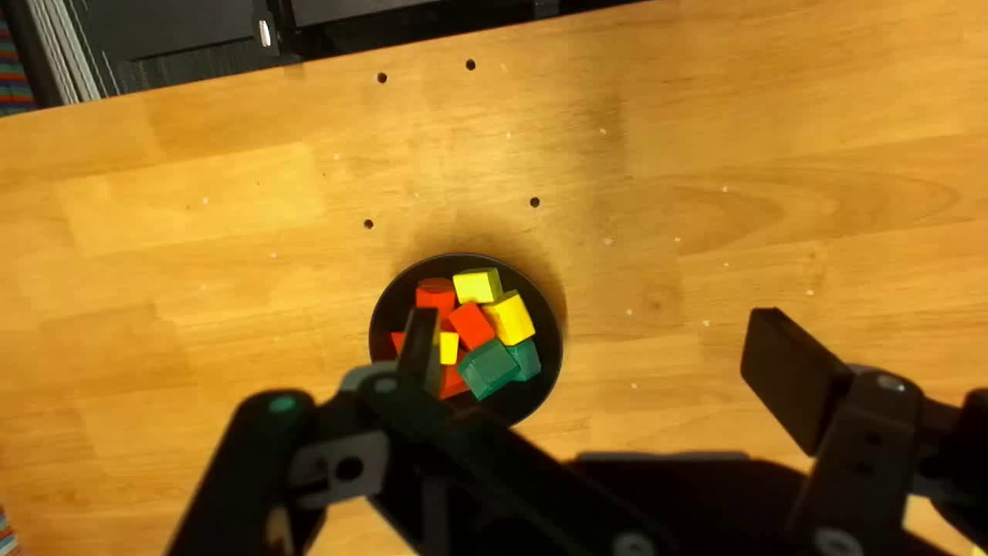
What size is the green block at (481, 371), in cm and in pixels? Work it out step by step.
Actual size ~ 4.7 cm
Endpoints: (466, 382), (509, 354)
Apparent size = sqrt((509 - 466)**2 + (382 - 354)**2) = 51 px
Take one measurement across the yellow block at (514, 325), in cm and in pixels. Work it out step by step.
Actual size ~ 4.2 cm
Endpoints: (500, 300), (522, 340)
Apparent size = sqrt((522 - 500)**2 + (340 - 300)**2) = 46 px
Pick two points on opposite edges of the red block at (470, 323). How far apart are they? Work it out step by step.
Actual size ~ 4.1 cm
Endpoints: (461, 306), (482, 344)
Apparent size = sqrt((482 - 461)**2 + (344 - 306)**2) = 43 px
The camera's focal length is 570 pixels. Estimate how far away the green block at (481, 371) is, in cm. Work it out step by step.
Distance from the camera = focal length * actual size / apparent size = 570 * 4.7 / 51 = 52.5 cm
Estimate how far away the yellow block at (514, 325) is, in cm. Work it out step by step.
Distance from the camera = focal length * actual size / apparent size = 570 * 4.2 / 46 = 52.0 cm
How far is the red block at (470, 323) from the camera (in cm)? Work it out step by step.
Distance from the camera = focal length * actual size / apparent size = 570 * 4.1 / 43 = 54.3 cm
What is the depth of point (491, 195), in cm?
52.3
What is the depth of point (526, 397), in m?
0.536
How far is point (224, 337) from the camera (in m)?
0.592
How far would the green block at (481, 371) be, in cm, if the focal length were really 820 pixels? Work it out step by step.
Distance from the camera = focal length * actual size / apparent size = 820 * 4.7 / 51 = 75.6 cm
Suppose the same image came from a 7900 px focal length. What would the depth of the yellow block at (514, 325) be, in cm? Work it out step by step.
Distance from the camera = focal length * actual size / apparent size = 7900 * 4.2 / 46 = 721.3 cm
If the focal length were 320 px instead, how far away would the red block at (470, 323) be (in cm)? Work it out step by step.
Distance from the camera = focal length * actual size / apparent size = 320 * 4.1 / 43 = 30.5 cm
